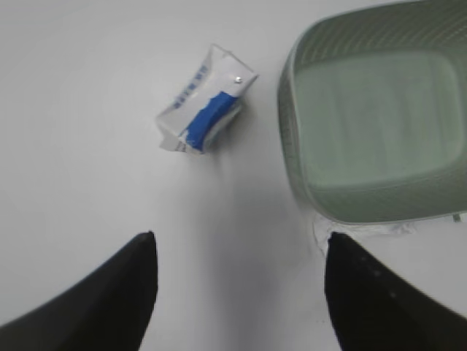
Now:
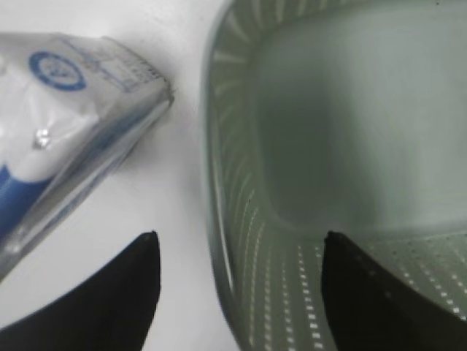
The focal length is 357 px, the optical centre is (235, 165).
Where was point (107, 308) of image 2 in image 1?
on the gripper
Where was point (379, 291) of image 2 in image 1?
on the gripper
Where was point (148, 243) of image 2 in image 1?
on the gripper
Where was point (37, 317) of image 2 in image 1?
on the gripper
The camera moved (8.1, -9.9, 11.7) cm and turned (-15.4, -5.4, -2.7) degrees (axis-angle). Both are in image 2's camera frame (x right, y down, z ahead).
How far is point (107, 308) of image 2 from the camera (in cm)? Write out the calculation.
Match in image 1: it moves with the camera, so can't triangulate
Estimated depth ~ 7.7 cm
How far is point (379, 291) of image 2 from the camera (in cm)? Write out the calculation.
Match in image 1: it moves with the camera, so can't triangulate
Estimated depth ~ 8.3 cm
